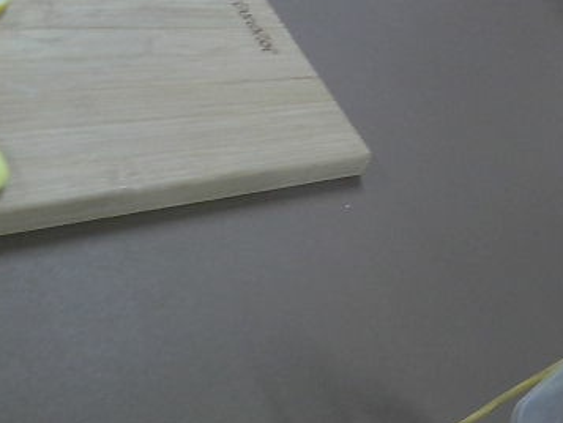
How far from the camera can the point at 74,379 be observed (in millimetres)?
278

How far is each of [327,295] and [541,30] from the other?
1.350 ft

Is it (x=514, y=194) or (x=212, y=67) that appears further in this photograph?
(x=514, y=194)

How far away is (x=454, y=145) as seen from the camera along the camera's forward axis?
475 mm

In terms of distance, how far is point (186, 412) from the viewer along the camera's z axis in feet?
0.935

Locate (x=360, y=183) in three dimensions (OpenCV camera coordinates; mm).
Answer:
(45, -16, 415)

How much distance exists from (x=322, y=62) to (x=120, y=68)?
152 millimetres

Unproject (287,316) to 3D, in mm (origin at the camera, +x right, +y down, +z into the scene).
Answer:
(3, 48, 334)

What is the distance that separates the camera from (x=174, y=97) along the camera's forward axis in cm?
37.8

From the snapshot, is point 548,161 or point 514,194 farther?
point 548,161

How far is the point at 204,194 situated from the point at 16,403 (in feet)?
0.434

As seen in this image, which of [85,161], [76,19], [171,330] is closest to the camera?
[171,330]

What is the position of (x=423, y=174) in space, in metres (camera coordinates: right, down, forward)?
(0.086, -0.022, 0.442)

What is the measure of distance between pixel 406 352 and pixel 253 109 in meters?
0.151

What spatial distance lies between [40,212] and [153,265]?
0.172ft

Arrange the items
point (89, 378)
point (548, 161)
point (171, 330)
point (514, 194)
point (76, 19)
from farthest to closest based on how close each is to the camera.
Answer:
point (548, 161) → point (514, 194) → point (76, 19) → point (171, 330) → point (89, 378)

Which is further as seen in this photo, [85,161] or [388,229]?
[388,229]

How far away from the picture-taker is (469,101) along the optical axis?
0.518m

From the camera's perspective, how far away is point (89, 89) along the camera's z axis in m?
0.358

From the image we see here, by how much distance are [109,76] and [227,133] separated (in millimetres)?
64

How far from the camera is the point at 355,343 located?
0.338 meters

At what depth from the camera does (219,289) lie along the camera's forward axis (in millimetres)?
330

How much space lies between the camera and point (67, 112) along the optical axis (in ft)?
1.125
